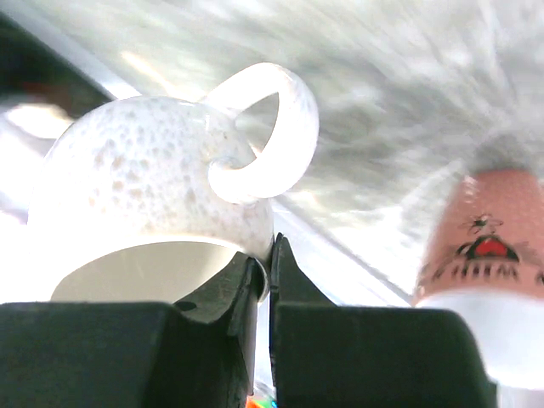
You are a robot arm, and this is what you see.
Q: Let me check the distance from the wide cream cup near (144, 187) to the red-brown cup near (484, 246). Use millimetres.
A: 127 millimeters.
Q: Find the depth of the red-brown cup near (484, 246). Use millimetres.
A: 130 millimeters.
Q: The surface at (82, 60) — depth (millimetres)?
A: 254 millimeters.
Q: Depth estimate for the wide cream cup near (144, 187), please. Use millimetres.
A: 99 millimeters.
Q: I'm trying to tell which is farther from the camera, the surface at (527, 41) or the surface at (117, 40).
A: The surface at (117, 40).
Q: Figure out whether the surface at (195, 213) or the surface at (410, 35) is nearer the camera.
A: The surface at (195, 213).
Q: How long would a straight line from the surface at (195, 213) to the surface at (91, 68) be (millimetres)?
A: 223 millimeters.
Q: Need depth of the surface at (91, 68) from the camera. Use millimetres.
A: 256 millimeters.
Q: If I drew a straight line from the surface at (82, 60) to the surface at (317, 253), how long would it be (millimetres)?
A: 245 millimeters.
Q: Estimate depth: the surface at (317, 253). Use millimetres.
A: 296 millimeters.
